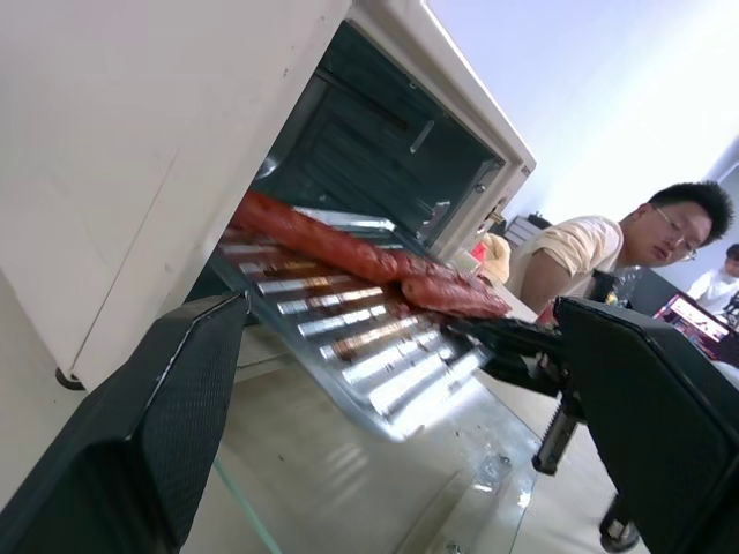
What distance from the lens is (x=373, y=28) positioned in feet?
0.505

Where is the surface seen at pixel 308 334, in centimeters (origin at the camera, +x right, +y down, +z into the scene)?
(-2.4, 2.2, 18.5)

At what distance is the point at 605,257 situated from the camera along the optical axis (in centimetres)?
106.4

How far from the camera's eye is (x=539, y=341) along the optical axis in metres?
0.258

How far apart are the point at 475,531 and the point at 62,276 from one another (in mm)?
241

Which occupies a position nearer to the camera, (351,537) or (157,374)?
(157,374)

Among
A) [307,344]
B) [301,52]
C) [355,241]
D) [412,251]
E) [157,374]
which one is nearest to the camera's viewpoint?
[157,374]

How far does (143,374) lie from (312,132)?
0.426 meters

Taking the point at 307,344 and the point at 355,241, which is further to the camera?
the point at 355,241

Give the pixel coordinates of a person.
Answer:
(602, 247)

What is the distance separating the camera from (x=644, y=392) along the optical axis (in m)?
0.070

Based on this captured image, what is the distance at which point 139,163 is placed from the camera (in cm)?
15.1

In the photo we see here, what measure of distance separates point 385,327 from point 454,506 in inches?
4.72

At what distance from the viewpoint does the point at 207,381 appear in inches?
3.04

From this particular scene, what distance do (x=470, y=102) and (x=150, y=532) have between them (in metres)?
0.241

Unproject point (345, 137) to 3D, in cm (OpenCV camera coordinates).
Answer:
(-2.0, -13.8, 43.9)

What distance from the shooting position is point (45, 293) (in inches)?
7.08

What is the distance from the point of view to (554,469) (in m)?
0.270
